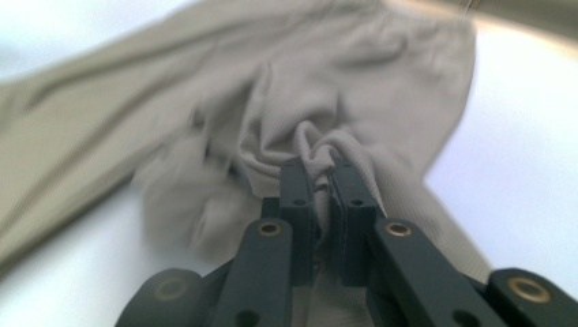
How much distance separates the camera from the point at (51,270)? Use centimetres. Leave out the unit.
14.2
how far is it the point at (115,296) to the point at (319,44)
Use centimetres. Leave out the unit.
24.6
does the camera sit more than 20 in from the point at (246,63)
No
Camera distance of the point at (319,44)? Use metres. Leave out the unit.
0.274
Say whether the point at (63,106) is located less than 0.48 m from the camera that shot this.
Yes
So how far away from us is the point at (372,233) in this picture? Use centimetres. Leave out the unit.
7.2
